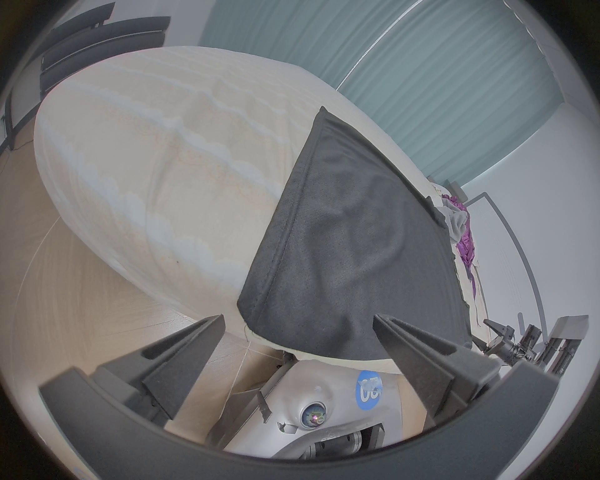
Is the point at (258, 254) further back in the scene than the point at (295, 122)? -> no
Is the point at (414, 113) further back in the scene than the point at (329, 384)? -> yes
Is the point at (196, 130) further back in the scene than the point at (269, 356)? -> no
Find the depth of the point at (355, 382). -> around 24.2 cm
